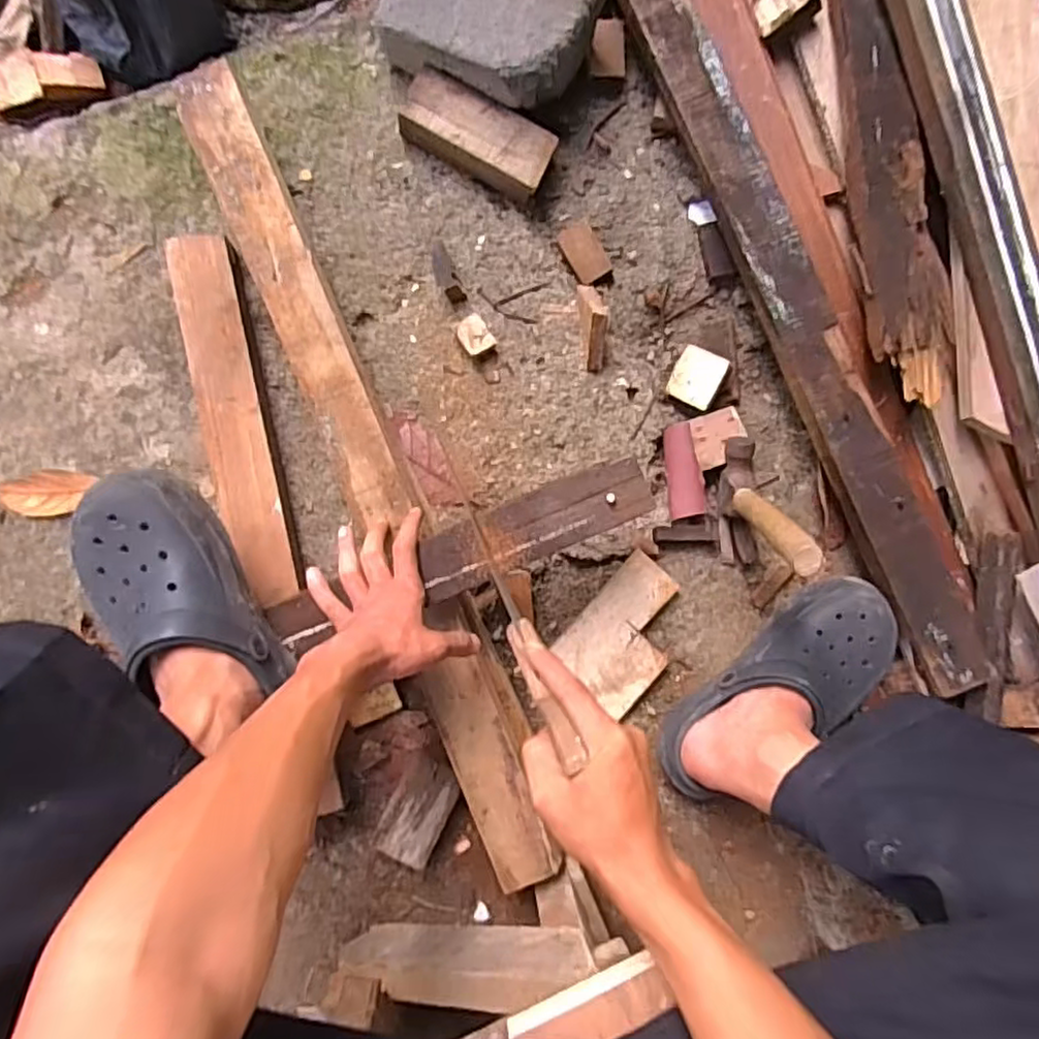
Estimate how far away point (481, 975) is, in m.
0.57
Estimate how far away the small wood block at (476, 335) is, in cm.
70.3
